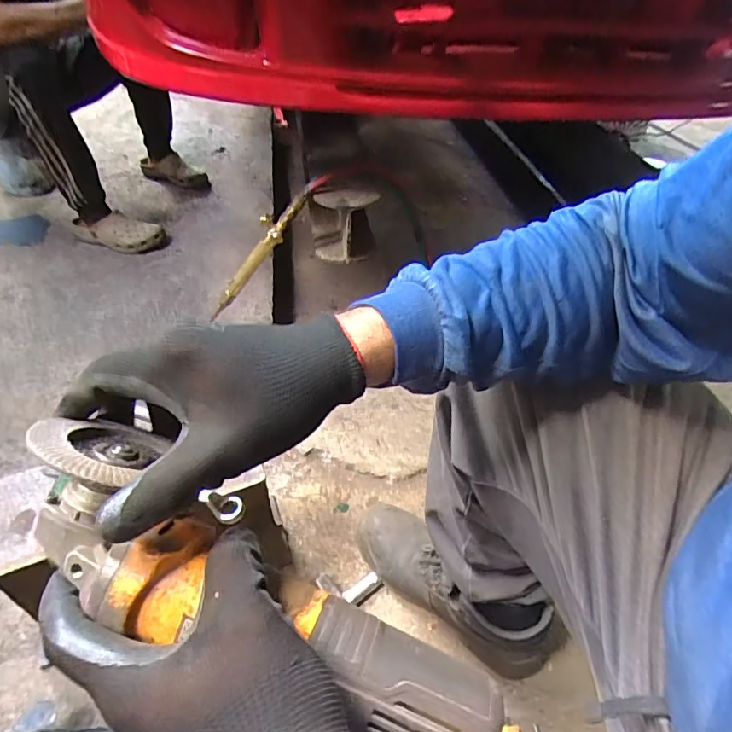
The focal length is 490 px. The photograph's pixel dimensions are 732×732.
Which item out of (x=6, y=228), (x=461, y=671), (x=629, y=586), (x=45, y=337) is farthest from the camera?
(x=6, y=228)

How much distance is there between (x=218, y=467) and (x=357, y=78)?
677 mm

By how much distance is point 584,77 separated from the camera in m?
0.847

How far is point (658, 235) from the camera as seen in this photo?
0.979 feet

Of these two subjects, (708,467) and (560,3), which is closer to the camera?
(708,467)

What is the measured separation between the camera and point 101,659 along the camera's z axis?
0.725ft

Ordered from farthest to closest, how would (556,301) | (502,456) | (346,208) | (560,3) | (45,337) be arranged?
(45,337), (346,208), (560,3), (502,456), (556,301)

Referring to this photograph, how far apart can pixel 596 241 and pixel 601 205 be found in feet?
0.118

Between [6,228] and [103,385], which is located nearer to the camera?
[103,385]

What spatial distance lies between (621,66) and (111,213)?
1.196 m

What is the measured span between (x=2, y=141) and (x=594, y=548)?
1.662m

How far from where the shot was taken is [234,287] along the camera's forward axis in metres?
0.995

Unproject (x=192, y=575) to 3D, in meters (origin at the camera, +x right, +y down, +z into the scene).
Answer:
(-0.089, 0.108, 0.254)

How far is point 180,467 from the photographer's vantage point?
0.789 feet

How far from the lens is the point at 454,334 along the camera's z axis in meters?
0.298

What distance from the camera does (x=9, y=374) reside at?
99.0 cm

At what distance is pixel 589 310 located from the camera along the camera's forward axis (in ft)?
1.087

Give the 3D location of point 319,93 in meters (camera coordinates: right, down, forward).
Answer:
(-0.069, -0.404, 0.730)

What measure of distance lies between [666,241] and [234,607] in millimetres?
308

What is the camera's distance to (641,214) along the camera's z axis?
0.316m

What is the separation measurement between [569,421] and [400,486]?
0.530 meters

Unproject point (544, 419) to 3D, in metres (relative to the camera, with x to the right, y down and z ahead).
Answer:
(0.148, 0.044, 0.408)

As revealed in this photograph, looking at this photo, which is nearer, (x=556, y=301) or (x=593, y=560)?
(x=556, y=301)
